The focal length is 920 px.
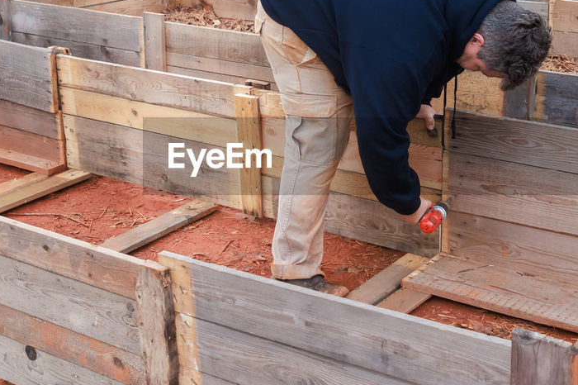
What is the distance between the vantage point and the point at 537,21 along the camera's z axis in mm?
3597

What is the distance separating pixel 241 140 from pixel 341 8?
1.77 meters

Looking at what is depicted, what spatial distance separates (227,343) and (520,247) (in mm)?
1883

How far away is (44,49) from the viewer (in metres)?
6.09

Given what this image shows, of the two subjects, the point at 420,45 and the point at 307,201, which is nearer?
the point at 420,45

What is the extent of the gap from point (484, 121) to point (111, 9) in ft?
16.0

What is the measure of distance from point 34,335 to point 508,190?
2303mm

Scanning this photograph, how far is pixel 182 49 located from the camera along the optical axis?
23.1 ft

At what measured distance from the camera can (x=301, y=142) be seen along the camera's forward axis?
169 inches

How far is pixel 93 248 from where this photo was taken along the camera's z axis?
11.2 ft

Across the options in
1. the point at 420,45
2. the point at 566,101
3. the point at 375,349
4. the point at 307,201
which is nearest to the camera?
the point at 375,349

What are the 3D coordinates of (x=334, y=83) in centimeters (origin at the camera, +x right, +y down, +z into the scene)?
(21, -50, 417)

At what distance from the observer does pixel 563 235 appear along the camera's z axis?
4.36 meters

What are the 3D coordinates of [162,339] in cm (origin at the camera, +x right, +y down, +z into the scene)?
(-46, 53, 334)

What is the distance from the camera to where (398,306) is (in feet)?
14.4

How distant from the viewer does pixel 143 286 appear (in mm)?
3307

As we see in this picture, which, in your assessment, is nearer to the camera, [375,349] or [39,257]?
[375,349]

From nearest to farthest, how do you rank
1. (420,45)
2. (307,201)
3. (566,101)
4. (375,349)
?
(375,349)
(420,45)
(307,201)
(566,101)

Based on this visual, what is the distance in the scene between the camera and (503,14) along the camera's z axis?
3573 millimetres

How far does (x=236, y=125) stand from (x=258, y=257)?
0.82m

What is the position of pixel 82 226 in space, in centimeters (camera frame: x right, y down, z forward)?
(-125, 21, 559)

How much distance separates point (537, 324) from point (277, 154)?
1.76 meters

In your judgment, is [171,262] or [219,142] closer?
[171,262]
